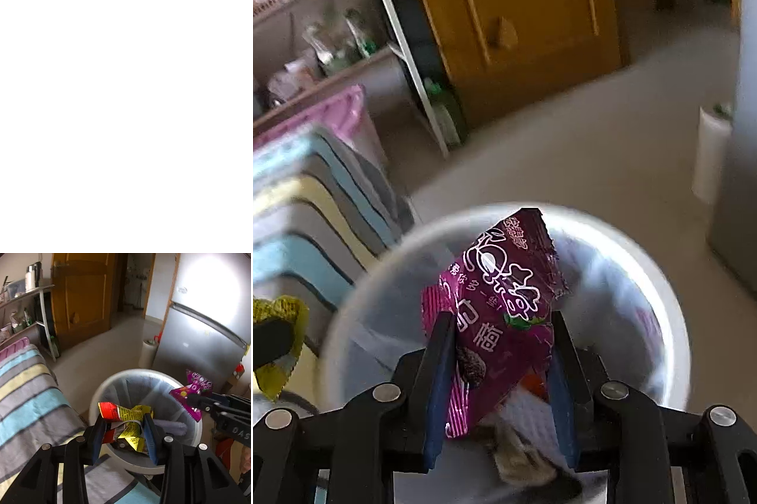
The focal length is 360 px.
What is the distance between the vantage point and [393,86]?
1305mm

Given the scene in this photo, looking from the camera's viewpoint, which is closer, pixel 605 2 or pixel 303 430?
pixel 303 430

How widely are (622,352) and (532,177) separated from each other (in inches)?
33.14

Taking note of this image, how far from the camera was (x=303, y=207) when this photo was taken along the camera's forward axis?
30.8cm

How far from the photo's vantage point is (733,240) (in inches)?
24.88

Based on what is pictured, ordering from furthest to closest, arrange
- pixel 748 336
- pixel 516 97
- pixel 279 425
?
pixel 516 97
pixel 748 336
pixel 279 425

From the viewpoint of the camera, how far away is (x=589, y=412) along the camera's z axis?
0.076 meters

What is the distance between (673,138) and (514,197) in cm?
56.8

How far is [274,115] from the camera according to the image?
3.482 ft

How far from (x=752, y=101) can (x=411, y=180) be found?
3.377ft

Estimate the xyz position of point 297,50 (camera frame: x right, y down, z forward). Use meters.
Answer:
(-0.796, -0.769, 1.069)

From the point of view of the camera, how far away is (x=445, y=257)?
0.299 m

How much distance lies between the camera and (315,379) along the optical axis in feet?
0.700

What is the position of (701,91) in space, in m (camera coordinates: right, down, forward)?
(0.813, -0.645, 1.223)

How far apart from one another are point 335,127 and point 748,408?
3.842 ft

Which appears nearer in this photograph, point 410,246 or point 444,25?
point 410,246

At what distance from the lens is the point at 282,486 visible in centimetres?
4.8

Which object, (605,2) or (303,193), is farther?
(605,2)

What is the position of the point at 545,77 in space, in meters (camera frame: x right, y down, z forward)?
(0.160, -0.670, 1.284)

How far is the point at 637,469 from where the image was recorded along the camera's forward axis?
0.055 m

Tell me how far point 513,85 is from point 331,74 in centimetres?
67.3

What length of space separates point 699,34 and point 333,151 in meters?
2.170

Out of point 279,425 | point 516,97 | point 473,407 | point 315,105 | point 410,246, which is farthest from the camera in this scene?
point 516,97
